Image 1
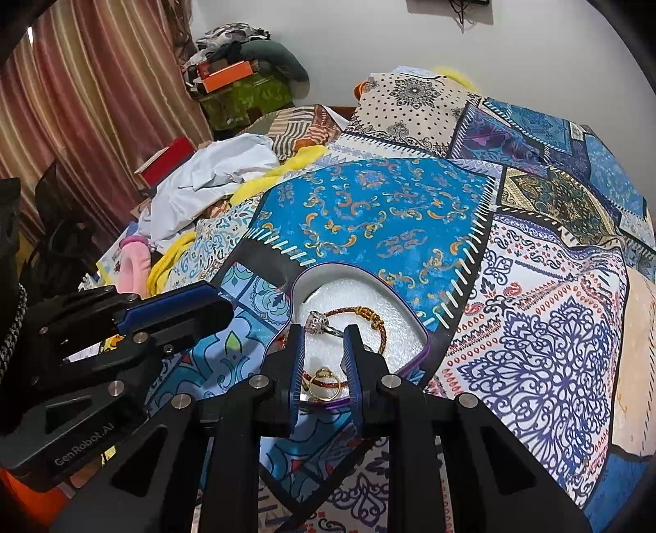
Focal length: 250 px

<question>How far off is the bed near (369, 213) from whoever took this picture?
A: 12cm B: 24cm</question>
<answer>B</answer>
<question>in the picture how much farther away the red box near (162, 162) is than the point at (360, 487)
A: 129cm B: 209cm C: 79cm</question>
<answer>C</answer>
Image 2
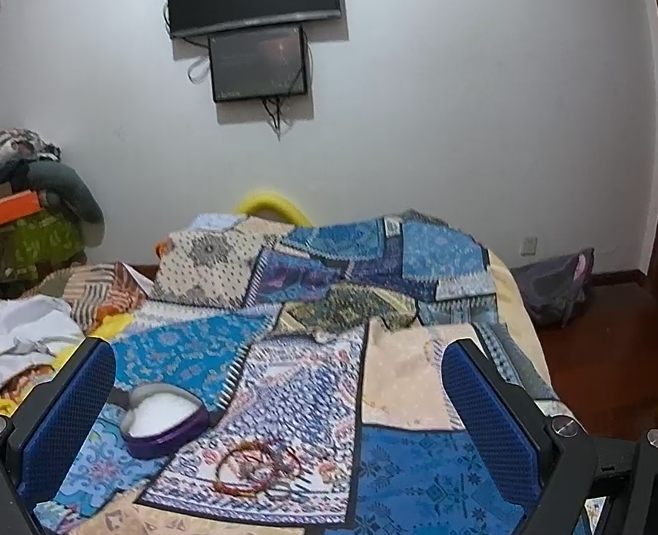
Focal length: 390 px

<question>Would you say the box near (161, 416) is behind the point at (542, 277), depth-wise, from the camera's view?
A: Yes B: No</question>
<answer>B</answer>
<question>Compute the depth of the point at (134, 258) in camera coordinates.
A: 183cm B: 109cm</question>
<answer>A</answer>
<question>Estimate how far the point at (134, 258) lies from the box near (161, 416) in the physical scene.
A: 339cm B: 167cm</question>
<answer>B</answer>
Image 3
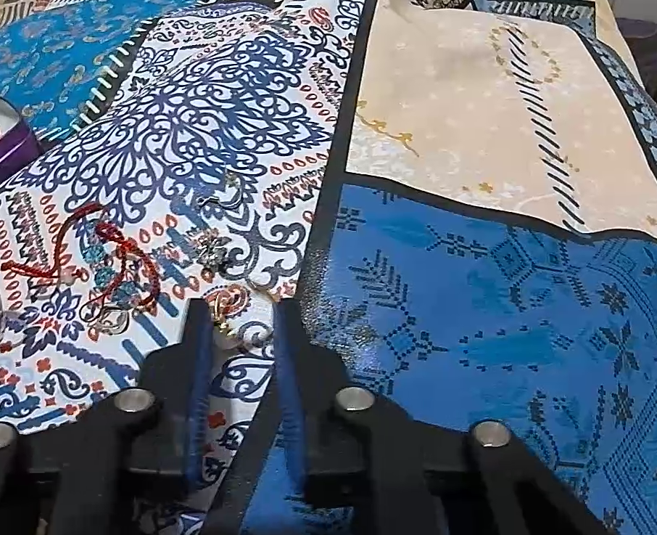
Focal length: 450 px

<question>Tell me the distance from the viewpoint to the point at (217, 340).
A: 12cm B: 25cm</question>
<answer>A</answer>
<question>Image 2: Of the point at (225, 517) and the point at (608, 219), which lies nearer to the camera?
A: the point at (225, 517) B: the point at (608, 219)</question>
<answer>A</answer>
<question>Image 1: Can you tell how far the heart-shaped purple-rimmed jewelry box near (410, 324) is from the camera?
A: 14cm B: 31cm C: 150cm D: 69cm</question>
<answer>A</answer>
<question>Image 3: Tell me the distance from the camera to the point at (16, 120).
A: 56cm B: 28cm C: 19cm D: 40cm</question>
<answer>C</answer>
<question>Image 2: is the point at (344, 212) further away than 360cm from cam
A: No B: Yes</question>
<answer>A</answer>
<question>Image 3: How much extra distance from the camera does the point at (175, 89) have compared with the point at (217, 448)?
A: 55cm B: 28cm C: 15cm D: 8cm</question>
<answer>D</answer>
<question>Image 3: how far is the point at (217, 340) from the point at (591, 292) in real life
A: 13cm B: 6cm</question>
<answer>A</answer>
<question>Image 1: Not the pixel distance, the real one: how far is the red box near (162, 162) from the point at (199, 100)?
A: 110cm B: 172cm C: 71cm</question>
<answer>C</answer>
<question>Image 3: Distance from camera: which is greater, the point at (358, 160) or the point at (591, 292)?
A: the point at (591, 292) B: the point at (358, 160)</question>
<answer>B</answer>
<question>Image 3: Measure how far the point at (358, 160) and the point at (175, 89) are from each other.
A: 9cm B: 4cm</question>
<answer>A</answer>
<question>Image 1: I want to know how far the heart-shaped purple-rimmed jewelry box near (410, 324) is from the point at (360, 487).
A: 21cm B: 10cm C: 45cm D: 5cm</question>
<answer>B</answer>
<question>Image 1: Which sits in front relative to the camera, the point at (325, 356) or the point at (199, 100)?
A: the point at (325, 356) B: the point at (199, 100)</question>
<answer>A</answer>
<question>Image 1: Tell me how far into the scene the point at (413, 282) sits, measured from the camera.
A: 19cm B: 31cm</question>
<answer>A</answer>
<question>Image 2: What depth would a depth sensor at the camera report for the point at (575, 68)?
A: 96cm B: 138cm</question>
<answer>B</answer>
